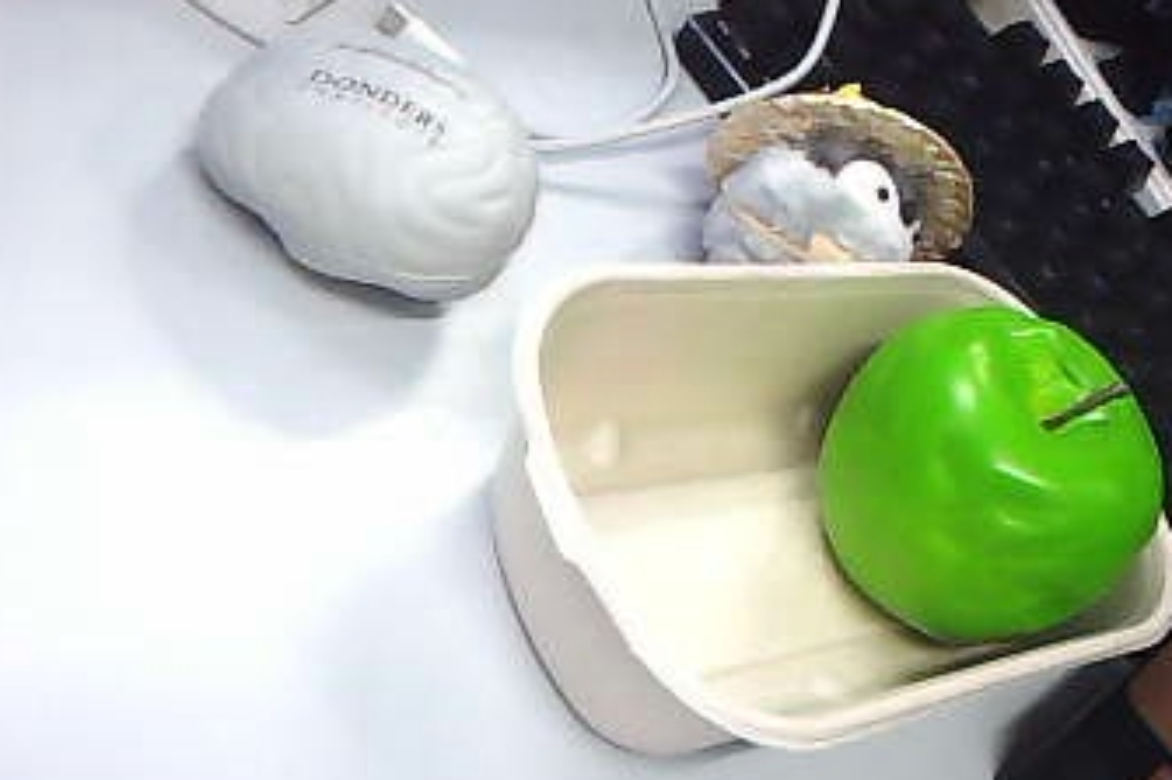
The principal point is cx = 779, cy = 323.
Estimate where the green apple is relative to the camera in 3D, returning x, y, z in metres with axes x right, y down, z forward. (0.048, 0.029, 0.364)
